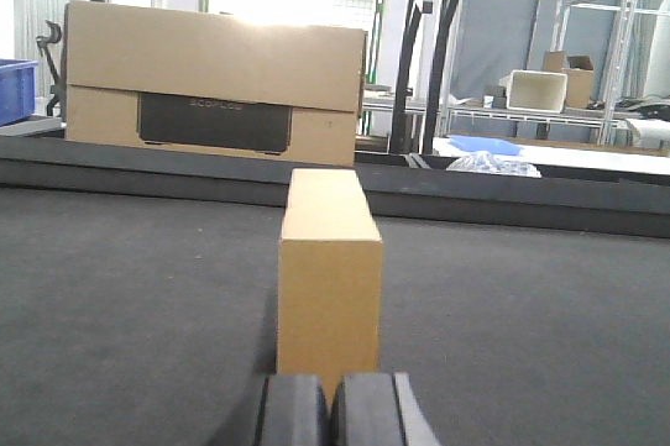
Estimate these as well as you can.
How wide does the package at column 157, row 78 measure? Use inches. Round it. Digits only.
9
Report the depth value at the package at column 157, row 78. Use inches. Round it. Digits only.
39
wondering how long the package at column 157, row 78 is
Use inches. Round it. Digits only.
19
